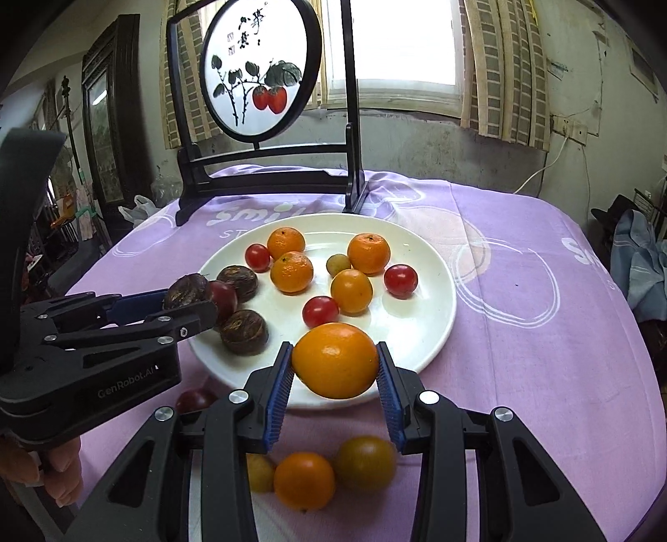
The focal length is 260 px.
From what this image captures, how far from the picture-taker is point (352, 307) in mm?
220

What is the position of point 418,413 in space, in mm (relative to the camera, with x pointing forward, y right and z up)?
(71, 27, -41)

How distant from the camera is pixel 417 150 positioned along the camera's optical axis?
856 millimetres

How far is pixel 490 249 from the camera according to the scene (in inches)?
11.23

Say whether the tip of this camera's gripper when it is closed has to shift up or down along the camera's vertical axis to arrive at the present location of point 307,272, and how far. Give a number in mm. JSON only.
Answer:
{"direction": "up", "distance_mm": 48}

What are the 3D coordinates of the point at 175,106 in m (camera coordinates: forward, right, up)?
(0.337, -0.311, 0.346)

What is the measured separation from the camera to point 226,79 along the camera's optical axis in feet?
1.03

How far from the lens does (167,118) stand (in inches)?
31.11

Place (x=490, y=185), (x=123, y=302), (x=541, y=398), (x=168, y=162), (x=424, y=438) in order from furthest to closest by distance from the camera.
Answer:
1. (x=168, y=162)
2. (x=490, y=185)
3. (x=541, y=398)
4. (x=123, y=302)
5. (x=424, y=438)

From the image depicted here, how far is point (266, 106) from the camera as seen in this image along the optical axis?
12.42 inches

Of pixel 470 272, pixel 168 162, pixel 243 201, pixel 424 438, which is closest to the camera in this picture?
pixel 424 438

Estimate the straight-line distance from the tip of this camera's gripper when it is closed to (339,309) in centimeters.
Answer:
10.6

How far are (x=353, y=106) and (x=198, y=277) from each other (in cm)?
30.9

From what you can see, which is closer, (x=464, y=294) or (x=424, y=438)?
(x=424, y=438)

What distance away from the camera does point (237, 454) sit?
5.2 centimetres

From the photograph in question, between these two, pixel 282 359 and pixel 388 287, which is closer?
pixel 282 359

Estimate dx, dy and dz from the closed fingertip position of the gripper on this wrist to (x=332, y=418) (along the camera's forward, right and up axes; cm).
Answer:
(3.7, -0.3, -5.9)

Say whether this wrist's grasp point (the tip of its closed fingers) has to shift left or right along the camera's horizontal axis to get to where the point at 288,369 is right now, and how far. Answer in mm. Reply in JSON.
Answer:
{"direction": "left", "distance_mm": 21}

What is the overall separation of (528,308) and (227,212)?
480mm

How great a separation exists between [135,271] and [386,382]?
403 mm

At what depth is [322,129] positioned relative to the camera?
2.939ft

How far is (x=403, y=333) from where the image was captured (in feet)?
0.69

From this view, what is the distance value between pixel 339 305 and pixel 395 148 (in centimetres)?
88.0

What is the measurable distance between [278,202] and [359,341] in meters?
0.39

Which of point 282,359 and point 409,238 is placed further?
point 409,238

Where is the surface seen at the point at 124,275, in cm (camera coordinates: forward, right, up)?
(30.8, -33.5, 1.4)

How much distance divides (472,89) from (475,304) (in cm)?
76.9
